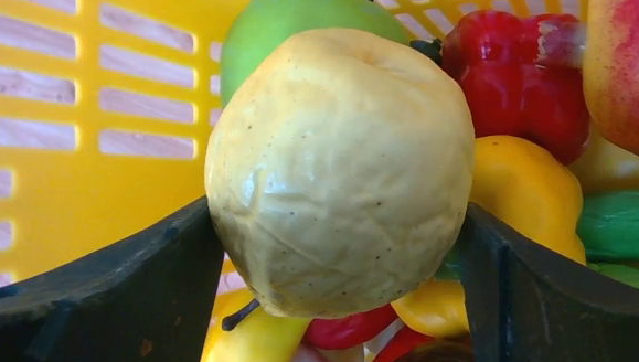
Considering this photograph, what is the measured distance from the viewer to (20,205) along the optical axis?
0.151m

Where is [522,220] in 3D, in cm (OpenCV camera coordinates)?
(6.2, 1.2, 14.1)

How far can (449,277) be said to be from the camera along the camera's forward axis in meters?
0.151

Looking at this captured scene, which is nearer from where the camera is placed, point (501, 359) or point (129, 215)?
point (501, 359)

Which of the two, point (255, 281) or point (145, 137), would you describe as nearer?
point (255, 281)

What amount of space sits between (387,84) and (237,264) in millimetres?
58

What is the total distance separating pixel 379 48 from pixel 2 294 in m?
0.091

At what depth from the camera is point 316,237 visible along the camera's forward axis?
0.344 feet

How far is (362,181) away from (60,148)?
0.110 metres

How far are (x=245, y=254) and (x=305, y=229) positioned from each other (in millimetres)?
19

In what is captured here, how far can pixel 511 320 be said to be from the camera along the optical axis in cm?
9.2

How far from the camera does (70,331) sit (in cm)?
7.5

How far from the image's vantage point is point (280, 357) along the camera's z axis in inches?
6.72

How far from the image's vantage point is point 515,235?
106mm

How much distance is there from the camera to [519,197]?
0.466 feet

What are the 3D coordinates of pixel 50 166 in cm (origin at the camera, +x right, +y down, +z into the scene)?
(-8.5, -0.5, 15.7)

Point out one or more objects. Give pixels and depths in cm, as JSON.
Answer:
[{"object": "basket", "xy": [29, 109], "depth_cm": 15.1}, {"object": "red pepper", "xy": [514, 76], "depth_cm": 15.7}, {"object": "green apple", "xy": [277, 16], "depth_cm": 16.7}, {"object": "pale yellow apple-like fruit", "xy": [338, 164], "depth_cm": 10.0}]

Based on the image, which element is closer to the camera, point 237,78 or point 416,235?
point 416,235
